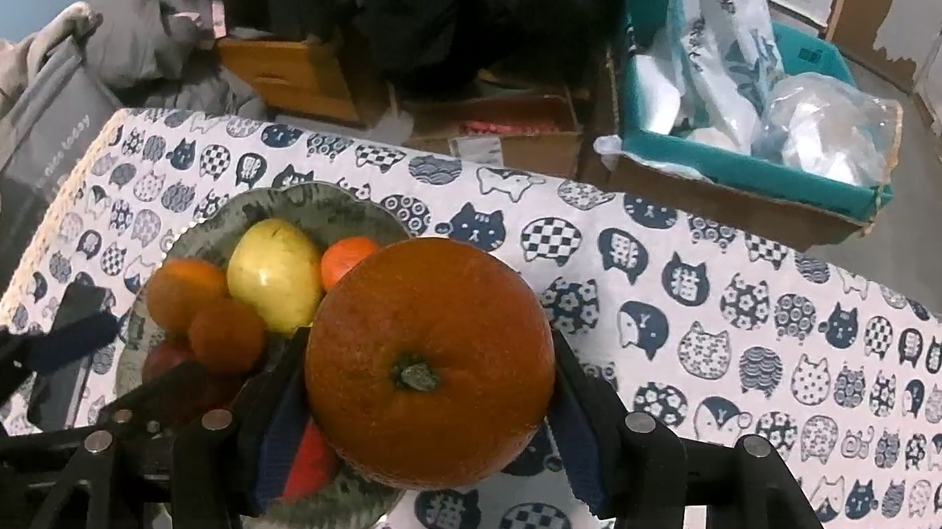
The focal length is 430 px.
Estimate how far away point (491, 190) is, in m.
0.30
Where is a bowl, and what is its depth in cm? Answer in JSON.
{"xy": [351, 505], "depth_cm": 21.7}
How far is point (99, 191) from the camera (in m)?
0.38
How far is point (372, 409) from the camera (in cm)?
7.9
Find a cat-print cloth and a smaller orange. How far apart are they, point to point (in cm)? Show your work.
Cat-print cloth: at (720, 331), depth ≈ 22.7 cm
Smaller orange: at (347, 250), depth ≈ 24.9 cm
Gap in the image plane ≈ 24.6 cm
Depth gap = 24.9 − 22.7 = 2.2 cm
Total distance = √(gap in the image plane² + depth gap²) = √(24.6² + 2.2²) = 24.7 cm
